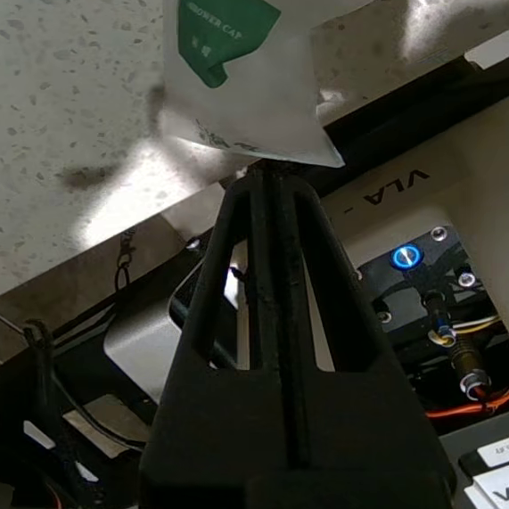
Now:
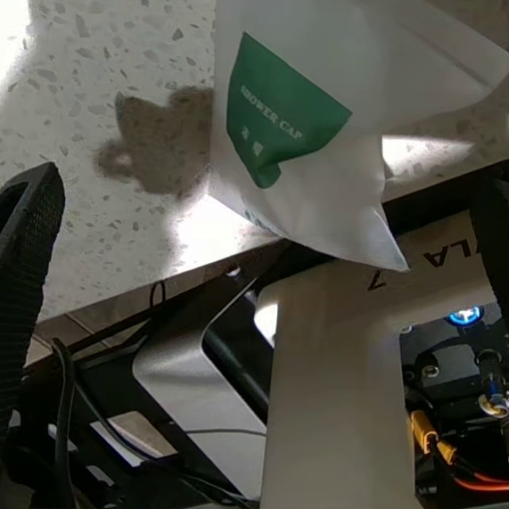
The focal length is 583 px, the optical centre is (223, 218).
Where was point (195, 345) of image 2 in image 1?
[163, 313]
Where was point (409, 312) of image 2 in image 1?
[355, 245]
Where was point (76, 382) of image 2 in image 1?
[52, 373]
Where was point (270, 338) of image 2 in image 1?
[233, 300]
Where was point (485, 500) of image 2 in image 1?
[447, 428]
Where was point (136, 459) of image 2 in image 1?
[114, 448]
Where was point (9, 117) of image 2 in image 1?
out of view
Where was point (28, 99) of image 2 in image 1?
out of view
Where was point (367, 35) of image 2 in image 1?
out of view
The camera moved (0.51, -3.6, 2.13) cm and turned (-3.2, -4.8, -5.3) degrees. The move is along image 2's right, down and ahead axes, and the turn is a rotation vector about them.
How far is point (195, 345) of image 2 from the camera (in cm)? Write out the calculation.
Match in image 1: (163, 313)
Lens distortion: small
Without the rotation = (163, 313) rotated by (3.2, 4.8, 5.3) degrees = (205, 276)
Parallax in y = 276 − 345 = -69 px
Pixels from centre = 276 − 218 = 58 px
Depth = (focal length × move down − pixels from centre × move ahead) ÷ parallax = (583 × (-3.6) − 58 × 2.13) ÷ (-69) = (-2098.8 − 123.54) ÷ (-69) = -2222.34 ÷ (-69) = 32.2 cm
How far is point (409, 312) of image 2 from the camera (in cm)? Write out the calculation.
Match in image 1: (355, 245)
Lens distortion: small
Without the rotation = (355, 245) rotated by (3.2, 4.8, 5.3) degrees = (406, 227)
Parallax in y = 227 − 312 = -85 px
Pixels from centre = 227 − 218 = 9 px
Depth = (focal length × move down − pixels from centre × move ahead) ÷ parallax = (583 × (-3.6) − 9 × 2.13) ÷ (-85) = (-2098.8 − 19.17) ÷ (-85) = -2117.97 ÷ (-85) = 24.9 cm
